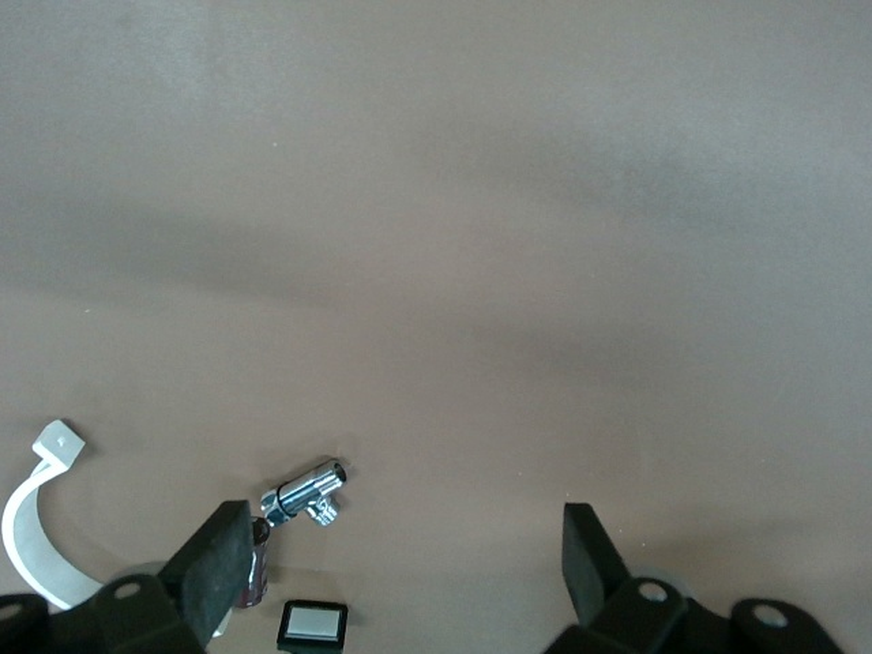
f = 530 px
Prompt: How close are the fingertips to the white clip at (32, 526), distance-wise? Roughly is fine.
Response: Roughly 0.35m.

Prompt: By how much, and which way, is the chrome fitting at (305, 493) off to the side of the gripper? Roughly is fine.
Response: 0.08m left.

Prompt: Estimate how much forward motion is left before the fingertips draw even with the chrome fitting at (305, 493). Roughly is fine.
Response: Looks like 0.19m.

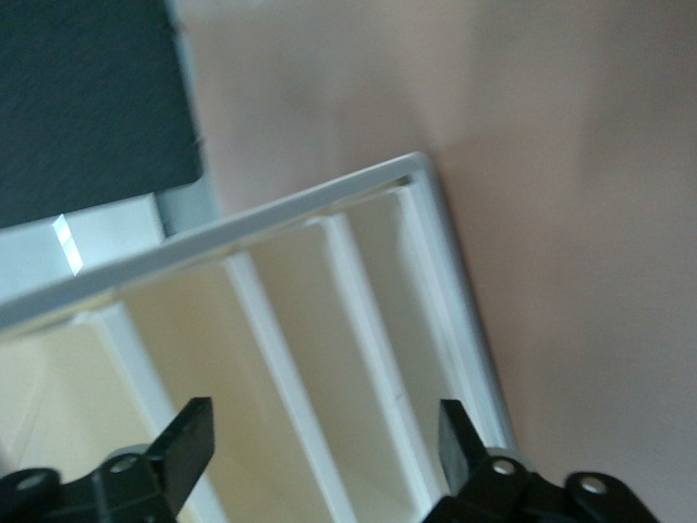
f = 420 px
Prompt: How close are the fingertips to the cream fronts at (283, 327), distance-wise? Roughly is fine.
Response: Roughly 0.09m.

